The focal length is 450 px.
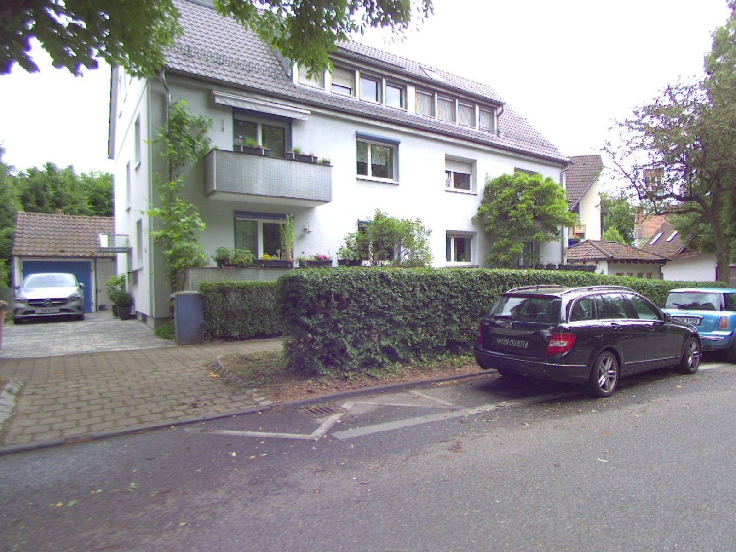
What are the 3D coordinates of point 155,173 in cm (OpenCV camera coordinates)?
(-543, -252, 1205)

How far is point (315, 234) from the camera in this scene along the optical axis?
14.7m

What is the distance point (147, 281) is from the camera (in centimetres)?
1218

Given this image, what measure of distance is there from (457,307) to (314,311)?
2.97m

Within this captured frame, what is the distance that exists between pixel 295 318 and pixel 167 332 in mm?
5590

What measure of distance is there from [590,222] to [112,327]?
1395 inches

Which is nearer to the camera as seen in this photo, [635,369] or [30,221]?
[635,369]

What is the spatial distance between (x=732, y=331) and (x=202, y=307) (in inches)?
425

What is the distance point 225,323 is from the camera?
1018 cm

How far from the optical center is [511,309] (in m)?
6.15

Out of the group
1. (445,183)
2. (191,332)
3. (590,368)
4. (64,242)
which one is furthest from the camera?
(64,242)

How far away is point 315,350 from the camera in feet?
21.9

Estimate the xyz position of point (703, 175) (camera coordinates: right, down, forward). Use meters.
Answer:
(11.97, -3.47, 15.44)

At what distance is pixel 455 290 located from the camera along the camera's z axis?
7.96m

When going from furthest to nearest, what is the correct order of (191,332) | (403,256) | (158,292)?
(403,256)
(158,292)
(191,332)

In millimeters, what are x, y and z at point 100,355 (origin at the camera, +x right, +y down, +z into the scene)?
(-4690, 1354, 8296)

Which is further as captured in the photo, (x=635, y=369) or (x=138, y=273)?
(x=138, y=273)

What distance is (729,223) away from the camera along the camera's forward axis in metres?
19.0

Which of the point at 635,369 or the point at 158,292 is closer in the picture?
the point at 635,369

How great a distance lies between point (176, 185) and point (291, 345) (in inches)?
287

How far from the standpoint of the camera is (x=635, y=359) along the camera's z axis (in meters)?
6.28

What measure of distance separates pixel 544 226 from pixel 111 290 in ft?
55.6

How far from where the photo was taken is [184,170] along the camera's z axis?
1256cm
